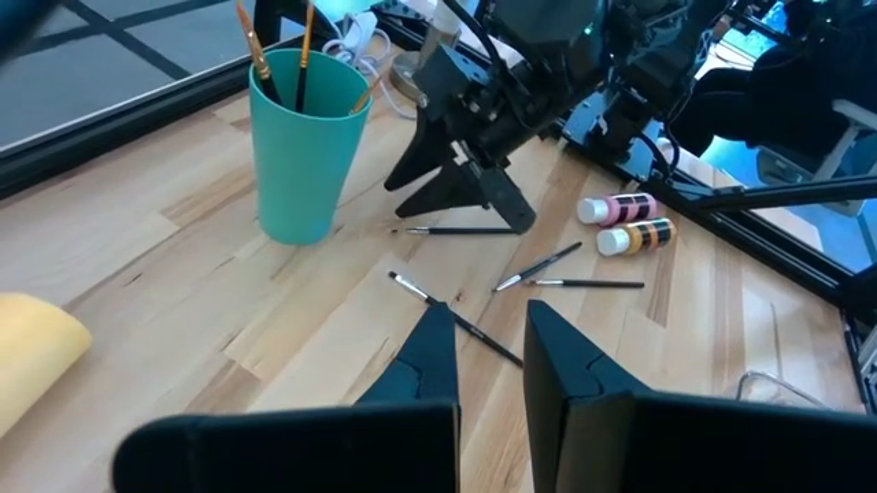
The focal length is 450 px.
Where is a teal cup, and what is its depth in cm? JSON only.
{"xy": [306, 144], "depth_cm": 27.6}
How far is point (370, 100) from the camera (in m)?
0.290
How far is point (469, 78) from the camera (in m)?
0.316
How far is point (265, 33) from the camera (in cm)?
54.6
